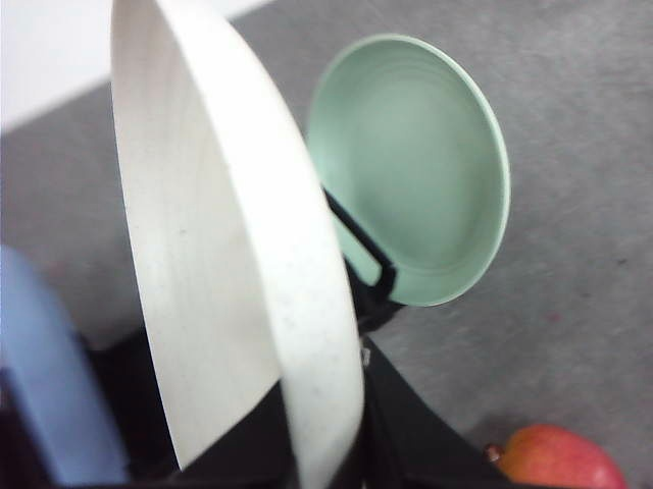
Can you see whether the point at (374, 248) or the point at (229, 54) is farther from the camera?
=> point at (374, 248)
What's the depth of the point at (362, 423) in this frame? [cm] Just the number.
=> 9.2
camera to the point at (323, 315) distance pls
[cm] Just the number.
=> 7.8
